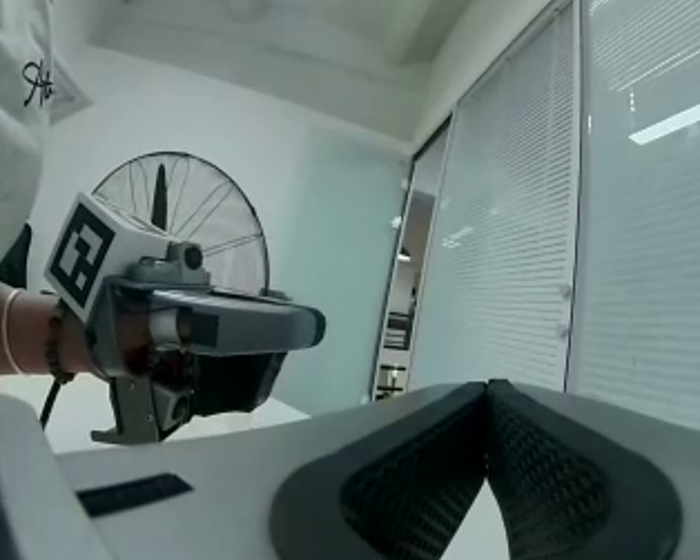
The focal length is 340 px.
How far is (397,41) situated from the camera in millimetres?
2515

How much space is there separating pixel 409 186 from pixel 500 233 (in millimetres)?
1711

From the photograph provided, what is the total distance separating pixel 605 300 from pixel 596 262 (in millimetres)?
95

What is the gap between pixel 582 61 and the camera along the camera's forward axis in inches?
27.62

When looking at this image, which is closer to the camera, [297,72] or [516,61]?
[516,61]

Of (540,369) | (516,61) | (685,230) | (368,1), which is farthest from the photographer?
(368,1)

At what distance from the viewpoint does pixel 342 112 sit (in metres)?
2.683

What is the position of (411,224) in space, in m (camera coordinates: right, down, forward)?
(0.469, -0.437, 2.646)

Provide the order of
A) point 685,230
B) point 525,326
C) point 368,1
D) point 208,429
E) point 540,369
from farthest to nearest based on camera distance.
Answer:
point 368,1
point 525,326
point 540,369
point 208,429
point 685,230

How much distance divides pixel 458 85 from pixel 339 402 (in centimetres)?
234.0

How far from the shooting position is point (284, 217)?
257.0 cm

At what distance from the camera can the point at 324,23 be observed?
2.688m

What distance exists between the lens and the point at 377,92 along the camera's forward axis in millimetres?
2727

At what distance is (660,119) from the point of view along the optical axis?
1.437ft

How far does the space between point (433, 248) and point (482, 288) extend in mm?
626

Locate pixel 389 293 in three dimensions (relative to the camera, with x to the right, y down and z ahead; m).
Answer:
(0.287, 0.104, 2.605)

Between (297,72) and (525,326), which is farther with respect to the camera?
(297,72)

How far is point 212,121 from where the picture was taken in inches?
101.99

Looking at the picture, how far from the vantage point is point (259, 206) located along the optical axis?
2561 mm

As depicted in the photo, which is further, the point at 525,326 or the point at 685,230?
the point at 525,326

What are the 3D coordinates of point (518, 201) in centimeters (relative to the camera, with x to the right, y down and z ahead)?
(53.6, -24.9, 97.8)

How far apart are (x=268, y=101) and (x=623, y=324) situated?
2866 mm

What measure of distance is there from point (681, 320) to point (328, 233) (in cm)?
234.7
